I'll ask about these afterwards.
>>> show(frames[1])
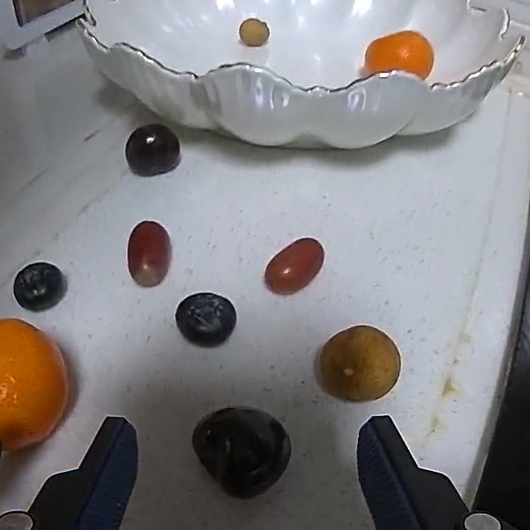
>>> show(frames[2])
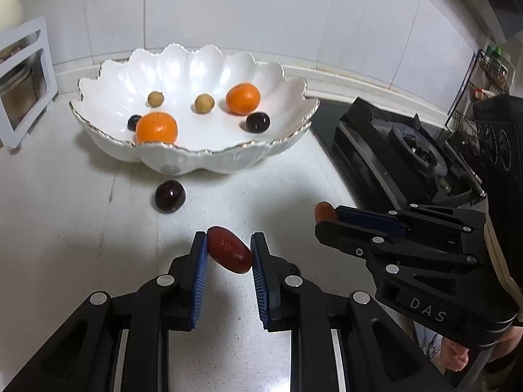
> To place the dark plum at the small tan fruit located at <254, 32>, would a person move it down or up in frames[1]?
up
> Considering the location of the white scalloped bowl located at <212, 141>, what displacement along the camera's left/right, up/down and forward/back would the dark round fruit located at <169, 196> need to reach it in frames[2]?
right: 1.2 in, up: 2.3 in and forward: 2.9 in
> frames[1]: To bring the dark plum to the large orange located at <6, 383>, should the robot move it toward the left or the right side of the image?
left
